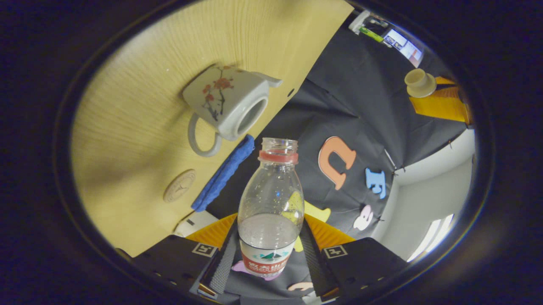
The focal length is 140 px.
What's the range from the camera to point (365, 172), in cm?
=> 89.3 cm
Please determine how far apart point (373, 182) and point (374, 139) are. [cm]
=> 42.9 cm
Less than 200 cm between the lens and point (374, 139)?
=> yes
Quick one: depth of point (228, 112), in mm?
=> 104 mm
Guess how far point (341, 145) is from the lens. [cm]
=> 85.0 cm
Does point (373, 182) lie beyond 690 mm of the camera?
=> yes
